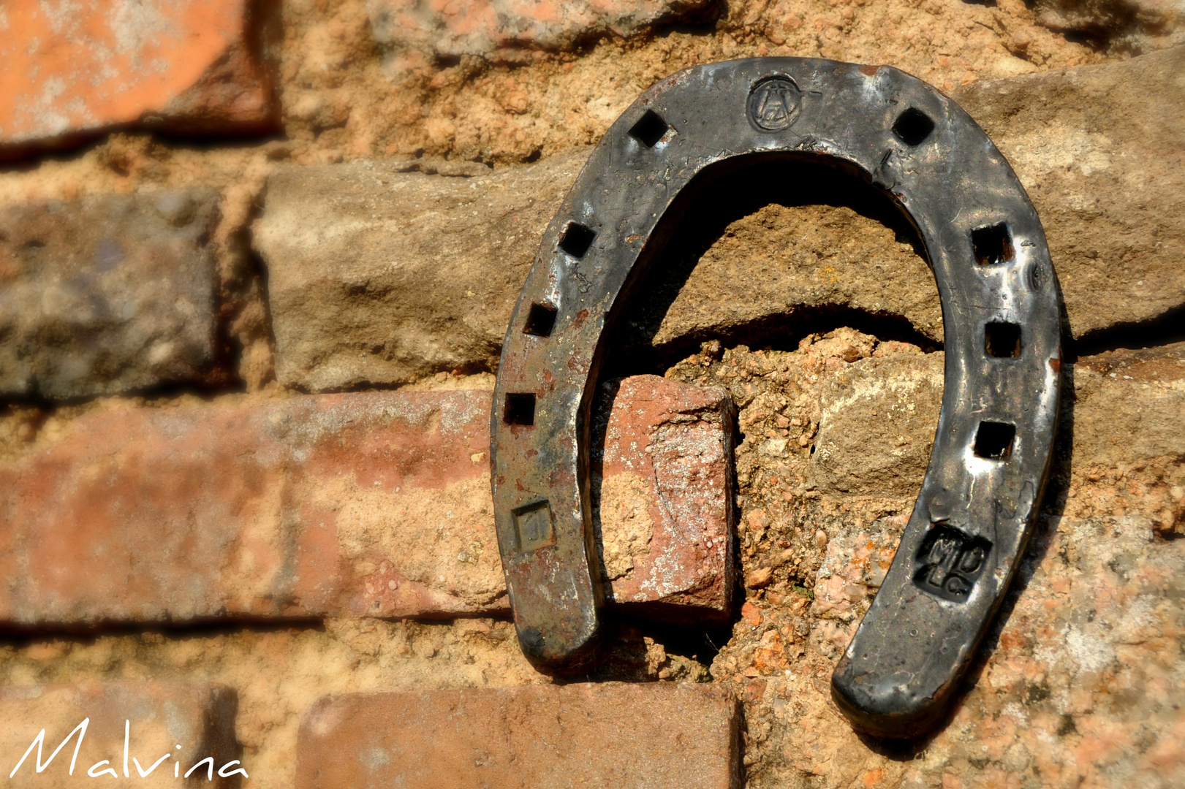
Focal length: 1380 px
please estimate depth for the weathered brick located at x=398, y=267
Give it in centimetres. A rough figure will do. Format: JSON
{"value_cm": 37}
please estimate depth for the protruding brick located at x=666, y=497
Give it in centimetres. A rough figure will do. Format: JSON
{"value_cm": 33}
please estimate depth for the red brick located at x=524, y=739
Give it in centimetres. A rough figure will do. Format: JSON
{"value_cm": 32}
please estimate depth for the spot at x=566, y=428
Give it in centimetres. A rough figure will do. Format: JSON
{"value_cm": 33}
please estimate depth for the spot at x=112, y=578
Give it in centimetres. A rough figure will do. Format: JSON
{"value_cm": 36}
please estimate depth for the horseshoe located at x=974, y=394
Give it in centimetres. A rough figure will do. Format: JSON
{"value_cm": 31}
